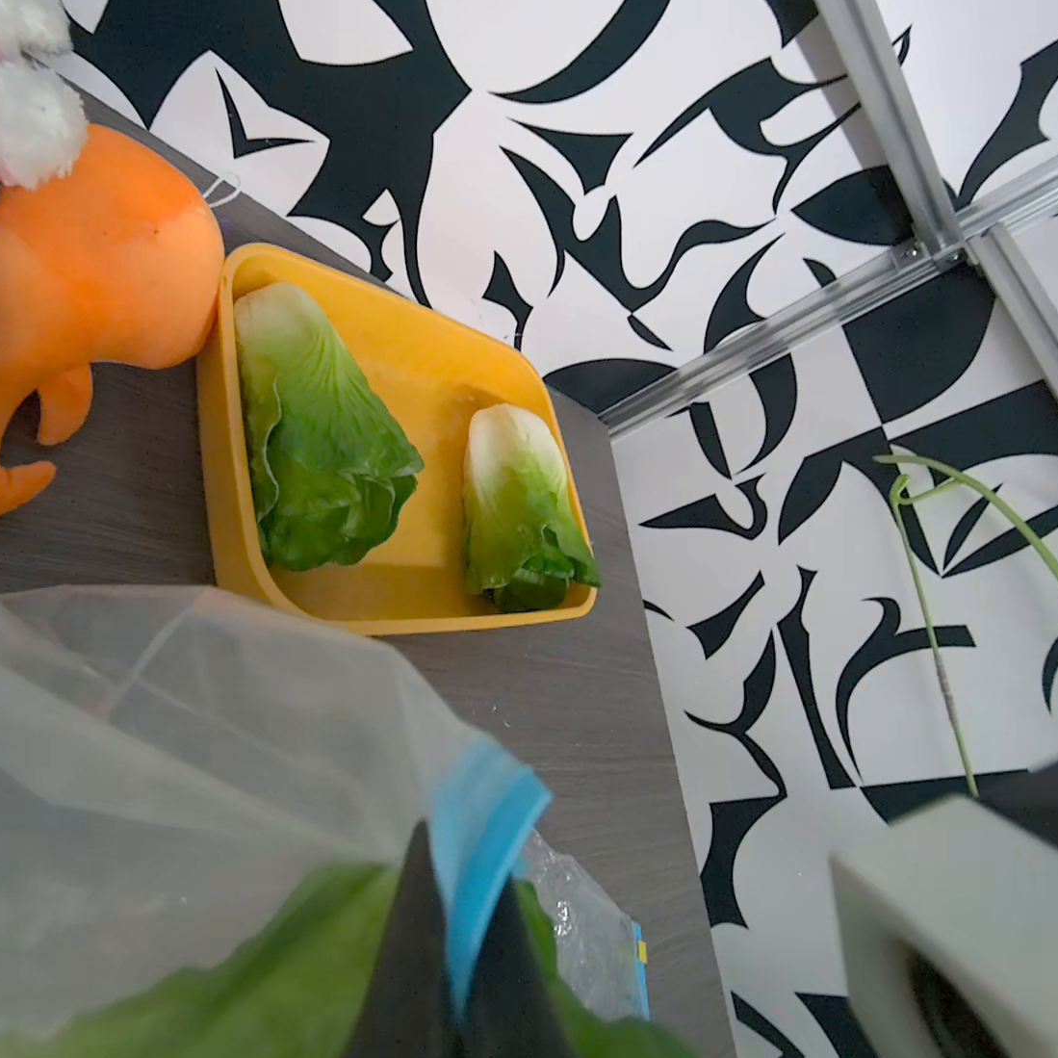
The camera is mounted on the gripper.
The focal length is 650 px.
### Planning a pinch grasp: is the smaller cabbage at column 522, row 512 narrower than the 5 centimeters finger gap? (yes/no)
No

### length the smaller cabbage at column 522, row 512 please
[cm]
Around 16.9 centimeters

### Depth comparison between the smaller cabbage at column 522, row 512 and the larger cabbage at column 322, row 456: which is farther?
The smaller cabbage

